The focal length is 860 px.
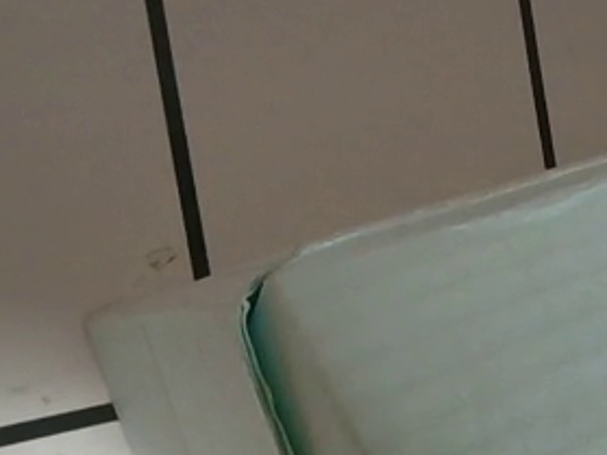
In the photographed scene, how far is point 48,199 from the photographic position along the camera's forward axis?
0.18m

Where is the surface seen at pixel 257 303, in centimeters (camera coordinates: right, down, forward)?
(-0.4, 0.8, 8.6)

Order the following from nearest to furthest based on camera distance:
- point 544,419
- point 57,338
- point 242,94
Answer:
point 544,419 → point 57,338 → point 242,94

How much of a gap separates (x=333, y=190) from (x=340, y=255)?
119 millimetres

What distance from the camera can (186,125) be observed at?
19.3cm

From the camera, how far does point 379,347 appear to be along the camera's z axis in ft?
0.27

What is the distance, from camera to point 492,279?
3.47 inches

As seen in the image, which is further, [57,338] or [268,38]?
[268,38]

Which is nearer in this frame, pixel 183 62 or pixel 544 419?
pixel 544 419

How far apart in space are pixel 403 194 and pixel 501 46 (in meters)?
0.05

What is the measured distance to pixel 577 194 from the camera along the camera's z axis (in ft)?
0.32

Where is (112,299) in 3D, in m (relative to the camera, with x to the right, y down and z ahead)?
(-0.040, 0.015, 0.182)

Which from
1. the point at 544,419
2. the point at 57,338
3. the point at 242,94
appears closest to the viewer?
the point at 544,419

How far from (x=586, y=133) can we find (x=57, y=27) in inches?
5.46

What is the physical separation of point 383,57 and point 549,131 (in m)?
0.05

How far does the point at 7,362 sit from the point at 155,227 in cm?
4.1

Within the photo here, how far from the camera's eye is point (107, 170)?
0.18m

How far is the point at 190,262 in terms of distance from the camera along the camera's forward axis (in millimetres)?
190

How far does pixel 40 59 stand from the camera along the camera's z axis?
0.600 feet

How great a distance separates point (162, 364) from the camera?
129mm

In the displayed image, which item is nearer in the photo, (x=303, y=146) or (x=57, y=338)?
(x=57, y=338)

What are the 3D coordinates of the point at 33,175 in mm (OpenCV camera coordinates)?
(-54, -10, 180)
